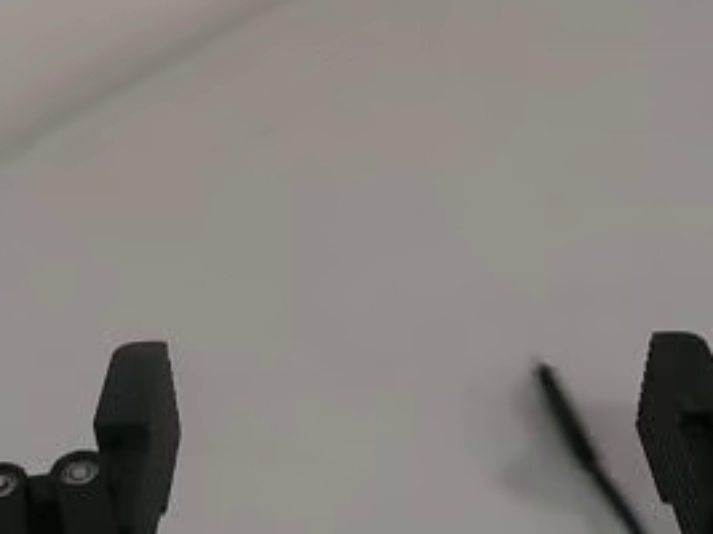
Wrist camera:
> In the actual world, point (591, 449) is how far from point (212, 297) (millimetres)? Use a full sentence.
The straight-line distance between point (591, 449) and point (212, 297) is 151 mm.
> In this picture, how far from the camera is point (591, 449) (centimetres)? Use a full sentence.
In camera coordinates, point (591, 449) has a depth of 29.5 cm.
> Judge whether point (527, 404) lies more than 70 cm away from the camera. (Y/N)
N
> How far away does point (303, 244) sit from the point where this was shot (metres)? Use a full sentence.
Point (303, 244) appears at a camera distance of 0.398 m.
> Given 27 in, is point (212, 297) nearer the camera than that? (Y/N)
Y
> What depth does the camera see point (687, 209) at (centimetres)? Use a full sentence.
From where the picture was taken, point (687, 209) is about 37.4 cm away.
